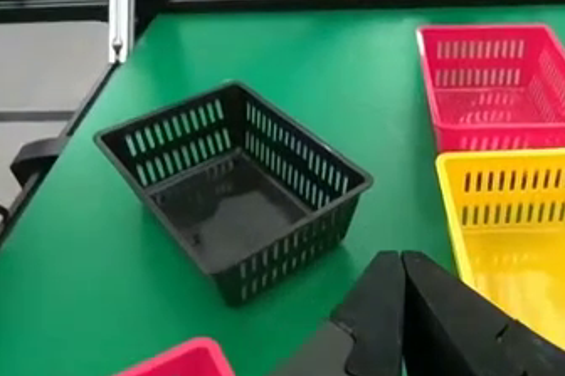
Q1. Checking: how far is the black basket located at 248,187 from my camera right now in cm? Number only.
A1. 38.6

Q2. The black basket located at 248,187 - right of the hand or not? True or false?
A2. False.

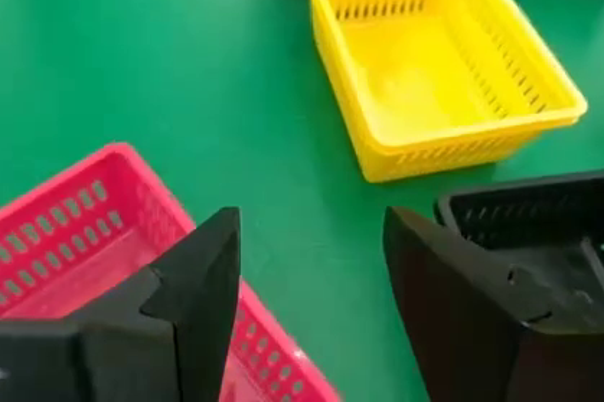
Q3. Checking: how far is the yellow basket located at 453,85 from my camera right now in cm? Number only.
A3. 30.4

Q4. The yellow basket located at 453,85 - right of the hand or not? True or false?
A4. True.

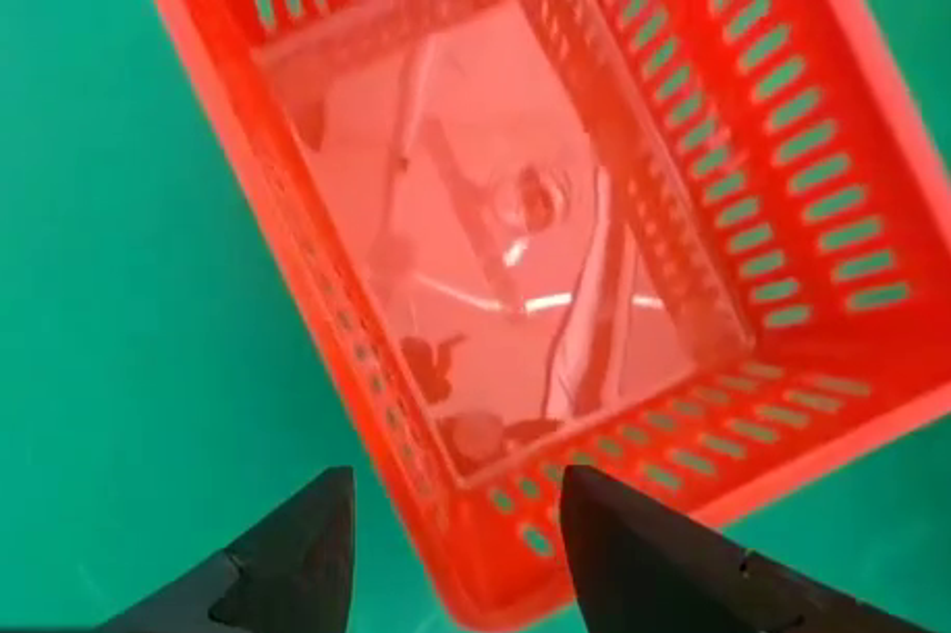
Q5. Checking: how far is the red basket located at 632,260 from my camera right now in cm? Number only.
A5. 16.9

Q6. The red basket - right of the hand or not? True or false?
A6. True.

